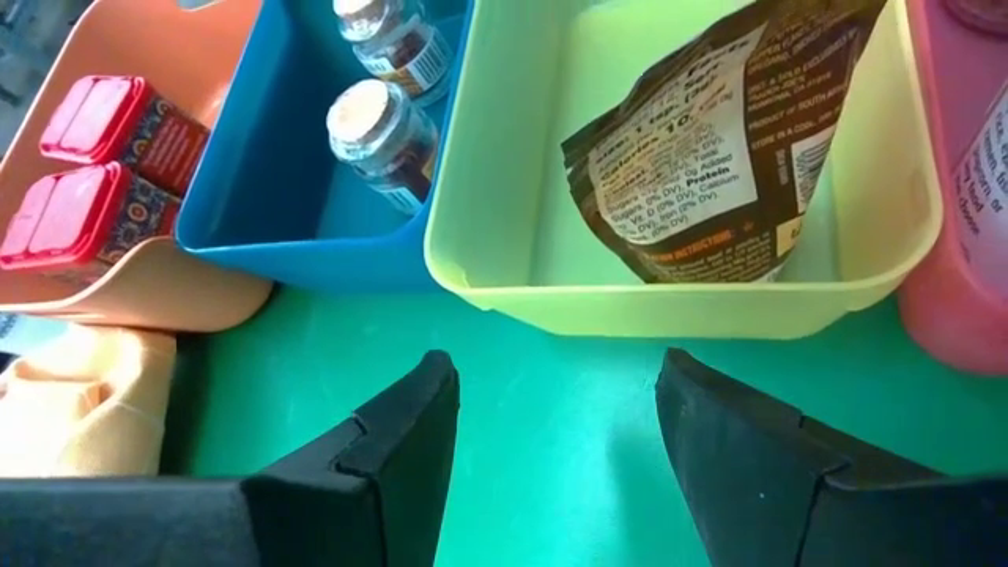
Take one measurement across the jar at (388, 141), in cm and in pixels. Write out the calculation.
Real size ≈ 4.1 cm
Endpoints: (360, 175), (418, 107)
Apparent size = √((418 - 360)² + (175 - 107)²) = 89 px
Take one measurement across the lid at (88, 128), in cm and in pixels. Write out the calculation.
Real size ≈ 4.7 cm
Endpoints: (72, 160), (116, 77)
Apparent size = √((116 - 72)² + (160 - 77)²) = 94 px
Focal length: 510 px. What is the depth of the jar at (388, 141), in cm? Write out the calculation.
Distance from the camera = focal length × real size / apparent size = 510 × 4.1 / 89 = 23.5 cm
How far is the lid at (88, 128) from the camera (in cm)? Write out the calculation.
Distance from the camera = focal length × real size / apparent size = 510 × 4.7 / 94 = 25.5 cm
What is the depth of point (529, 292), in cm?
15.2
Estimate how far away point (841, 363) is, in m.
0.180
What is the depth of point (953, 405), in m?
0.164
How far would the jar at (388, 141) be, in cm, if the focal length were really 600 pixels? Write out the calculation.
Distance from the camera = focal length × real size / apparent size = 600 × 4.1 / 89 = 27.6 cm
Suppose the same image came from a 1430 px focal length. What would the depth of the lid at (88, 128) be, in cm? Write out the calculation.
Distance from the camera = focal length × real size / apparent size = 1430 × 4.7 / 94 = 71.5 cm
